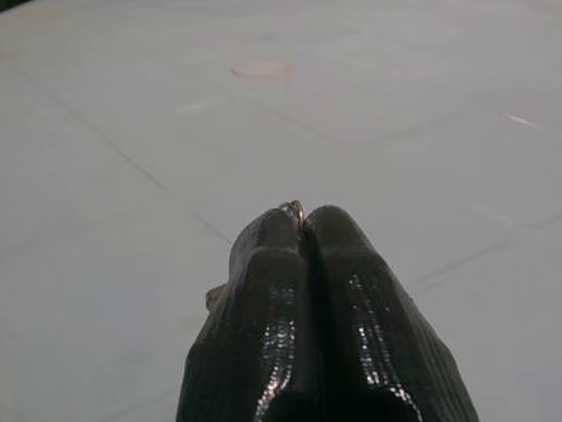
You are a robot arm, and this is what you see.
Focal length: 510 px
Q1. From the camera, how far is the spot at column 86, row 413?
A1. Depth: 152mm.

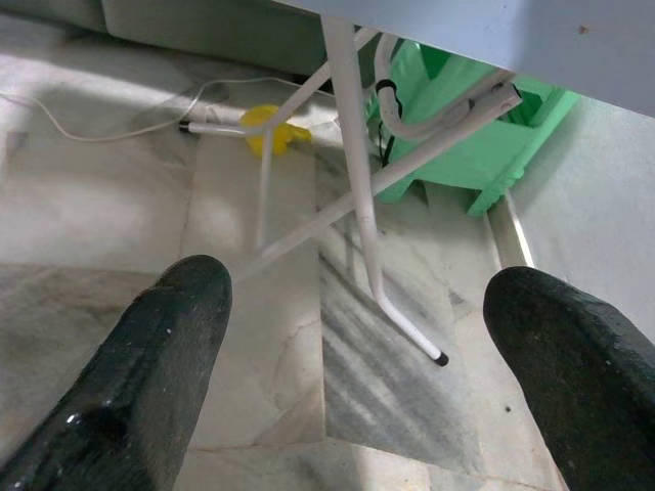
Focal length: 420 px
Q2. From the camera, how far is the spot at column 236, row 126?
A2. Depth: 1031mm.

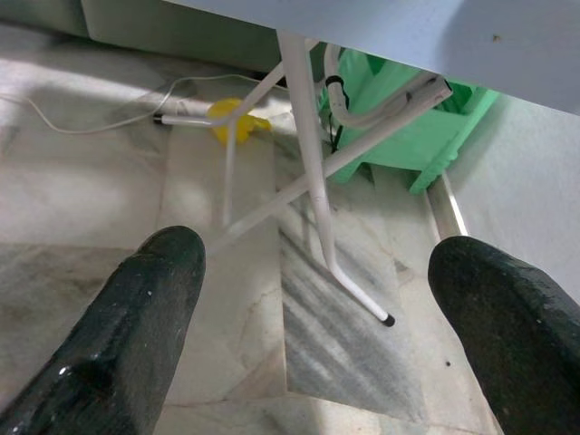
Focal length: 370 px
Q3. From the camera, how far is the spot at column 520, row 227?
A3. Depth: 848mm.

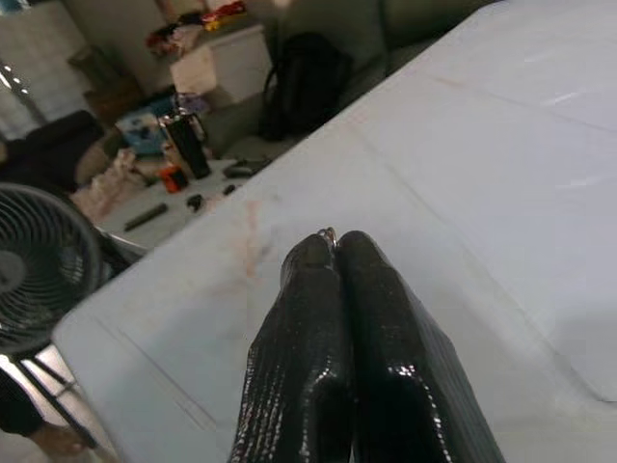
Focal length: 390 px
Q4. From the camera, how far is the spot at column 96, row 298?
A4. Depth: 268mm.

